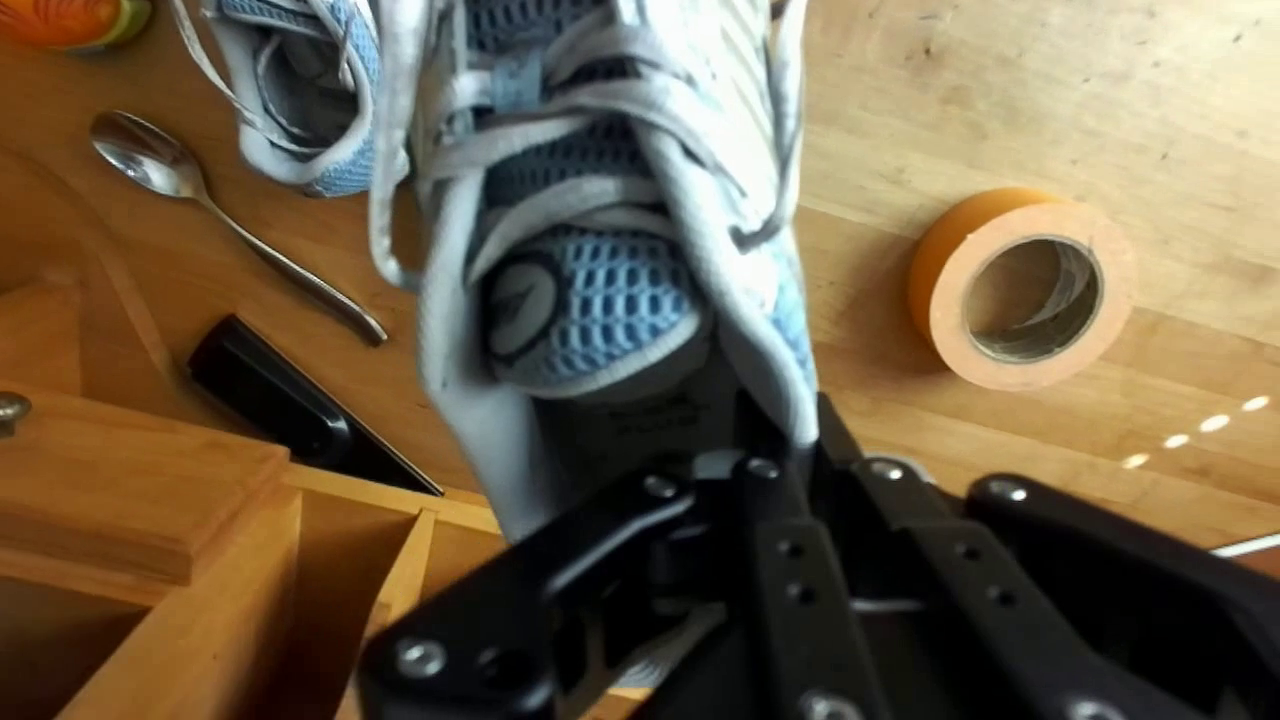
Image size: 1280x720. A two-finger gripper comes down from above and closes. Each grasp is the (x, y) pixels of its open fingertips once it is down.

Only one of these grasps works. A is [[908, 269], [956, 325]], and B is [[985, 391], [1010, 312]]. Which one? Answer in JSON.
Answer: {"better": "B", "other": "finger_hits_object"}

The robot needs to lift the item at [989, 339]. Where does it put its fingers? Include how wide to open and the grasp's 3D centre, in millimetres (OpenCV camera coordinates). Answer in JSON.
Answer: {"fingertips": [[1021, 257], [1042, 162]], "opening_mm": 57, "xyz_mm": [231, -91, 440]}

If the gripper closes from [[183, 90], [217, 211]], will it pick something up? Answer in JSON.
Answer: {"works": false, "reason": "slips"}

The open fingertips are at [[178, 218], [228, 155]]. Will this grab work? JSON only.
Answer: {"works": false, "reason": "slips"}

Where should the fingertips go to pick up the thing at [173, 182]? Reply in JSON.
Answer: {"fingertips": [[131, 188], [172, 114]]}

